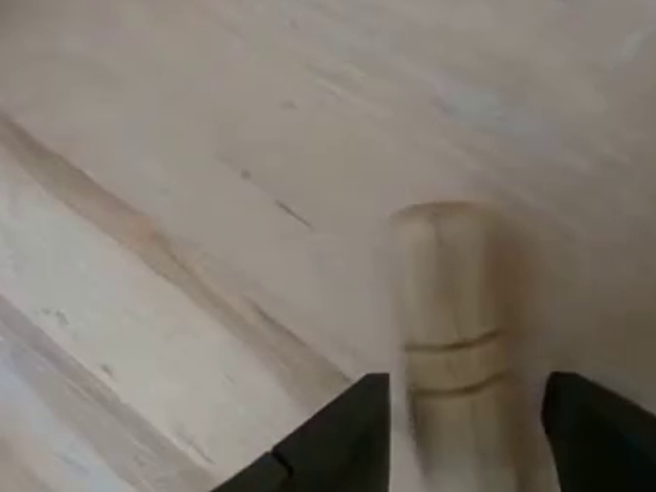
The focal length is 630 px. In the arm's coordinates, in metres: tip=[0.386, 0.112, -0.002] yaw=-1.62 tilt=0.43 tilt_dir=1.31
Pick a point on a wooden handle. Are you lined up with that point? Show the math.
Wooden handle: at (454, 347)
Spot straight below the gripper: (468, 395)
Error right in the image ≈ -0.001 m
Error up in the image ≈ 0.010 m
Image right, in the arm's axes = (cos(yaw), sin(yaw)) = (cos(-1.62), sin(-1.62)) = (-0.049, -0.999)
Image up, in the arm's axes = (-sin(yaw), cos(yaw)) = (0.999, -0.049)
Move = error right * image right + error up * image up = -0.001 * (-0.049, -0.999) + 0.010 * (0.999, -0.049) = (0.010, 0.001) m
Target = tip + move = (0.386, 0.112) + (0.010, 0.001) = (0.396, 0.113) m
Length of the move = sqrt(0.010^2 + 0.001^2) = 0.010 m
Lined up (within 0.02 m)? 0.010 < 0.02, so yes
